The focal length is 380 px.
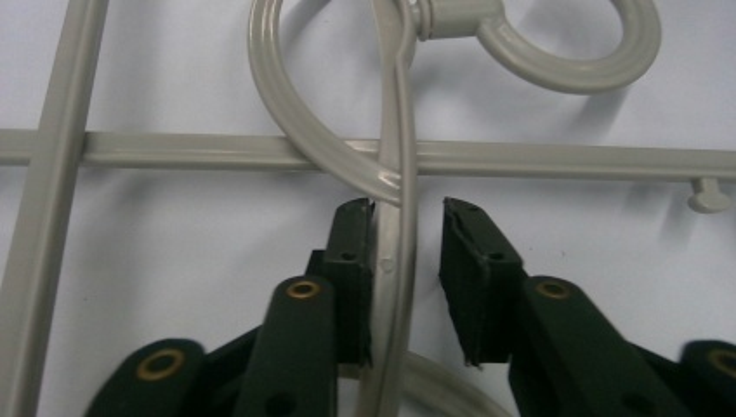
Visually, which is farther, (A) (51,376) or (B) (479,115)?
(B) (479,115)

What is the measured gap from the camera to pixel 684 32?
0.152 m

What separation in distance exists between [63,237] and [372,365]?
8.3 centimetres

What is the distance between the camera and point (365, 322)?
74 mm

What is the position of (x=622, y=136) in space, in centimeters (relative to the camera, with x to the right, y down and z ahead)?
(9.0, -2.6, 13.3)

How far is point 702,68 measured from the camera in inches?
5.72

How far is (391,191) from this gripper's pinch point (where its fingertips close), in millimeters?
27

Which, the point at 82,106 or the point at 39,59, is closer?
the point at 82,106

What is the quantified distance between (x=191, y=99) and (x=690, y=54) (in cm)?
19.1

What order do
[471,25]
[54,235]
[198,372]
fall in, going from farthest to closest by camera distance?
[471,25]
[54,235]
[198,372]

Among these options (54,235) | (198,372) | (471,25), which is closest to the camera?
(198,372)

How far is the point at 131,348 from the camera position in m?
0.102

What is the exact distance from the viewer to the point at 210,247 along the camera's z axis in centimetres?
11.3

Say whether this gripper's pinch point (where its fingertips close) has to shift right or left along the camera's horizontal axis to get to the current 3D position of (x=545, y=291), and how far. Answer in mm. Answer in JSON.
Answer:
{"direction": "right", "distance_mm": 23}

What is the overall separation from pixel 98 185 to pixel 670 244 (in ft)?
0.599

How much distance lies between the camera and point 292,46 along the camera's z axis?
0.142 meters

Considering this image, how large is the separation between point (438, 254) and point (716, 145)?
0.110 m

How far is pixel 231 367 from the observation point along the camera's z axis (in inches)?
2.50

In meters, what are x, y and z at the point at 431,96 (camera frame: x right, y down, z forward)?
(0.023, -0.040, 0.136)

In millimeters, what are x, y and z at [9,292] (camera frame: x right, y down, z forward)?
(-82, 19, 85)

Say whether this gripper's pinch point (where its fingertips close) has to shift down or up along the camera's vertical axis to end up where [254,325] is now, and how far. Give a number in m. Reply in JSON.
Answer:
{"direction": "down", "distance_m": 0.025}

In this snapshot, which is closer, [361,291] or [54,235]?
[361,291]

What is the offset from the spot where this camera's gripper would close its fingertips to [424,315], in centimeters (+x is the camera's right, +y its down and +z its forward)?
(0.6, 2.3, -0.6)

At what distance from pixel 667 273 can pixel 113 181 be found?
176 mm

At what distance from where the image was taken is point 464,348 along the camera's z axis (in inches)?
3.19

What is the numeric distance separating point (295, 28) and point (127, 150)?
7.7 cm

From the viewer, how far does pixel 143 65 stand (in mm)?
136
